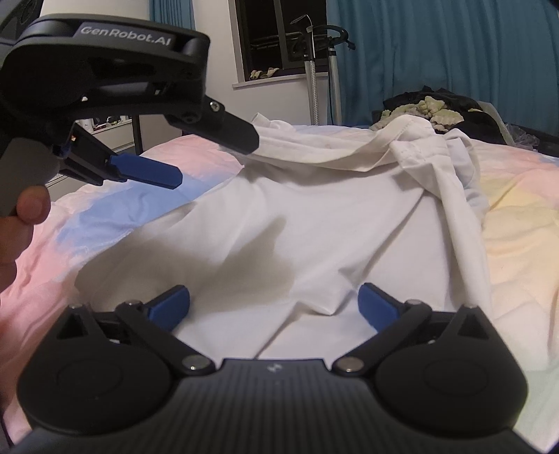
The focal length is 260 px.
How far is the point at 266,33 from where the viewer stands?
1.502 meters

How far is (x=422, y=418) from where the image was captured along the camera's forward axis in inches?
1.41

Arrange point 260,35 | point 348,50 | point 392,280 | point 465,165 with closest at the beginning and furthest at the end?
point 392,280, point 465,165, point 348,50, point 260,35

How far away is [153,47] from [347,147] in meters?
0.181

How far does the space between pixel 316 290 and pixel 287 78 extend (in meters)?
1.674

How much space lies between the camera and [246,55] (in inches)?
63.47

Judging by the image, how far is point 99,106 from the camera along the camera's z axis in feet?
0.267

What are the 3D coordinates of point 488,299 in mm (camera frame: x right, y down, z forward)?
(105, 36, 91)

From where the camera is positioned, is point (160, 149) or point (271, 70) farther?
point (271, 70)

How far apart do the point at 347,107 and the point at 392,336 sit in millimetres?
1533

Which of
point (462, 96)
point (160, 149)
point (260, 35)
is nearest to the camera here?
point (160, 149)

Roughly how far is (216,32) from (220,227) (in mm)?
1930

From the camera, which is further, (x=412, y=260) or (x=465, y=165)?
(x=465, y=165)

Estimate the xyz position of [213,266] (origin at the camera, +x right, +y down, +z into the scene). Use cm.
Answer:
(-3.9, 2.6, 16.5)

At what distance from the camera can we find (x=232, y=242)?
0.595ft

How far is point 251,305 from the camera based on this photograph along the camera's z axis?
0.141 meters

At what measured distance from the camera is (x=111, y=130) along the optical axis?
112.5cm

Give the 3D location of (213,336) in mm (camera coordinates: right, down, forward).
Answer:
(-31, 57, 123)

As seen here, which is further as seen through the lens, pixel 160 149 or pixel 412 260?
pixel 160 149

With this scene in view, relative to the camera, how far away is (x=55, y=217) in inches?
11.68

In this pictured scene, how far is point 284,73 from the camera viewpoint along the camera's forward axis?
5.074ft

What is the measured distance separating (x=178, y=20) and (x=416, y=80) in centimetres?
171.0

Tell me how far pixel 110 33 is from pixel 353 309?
167 millimetres
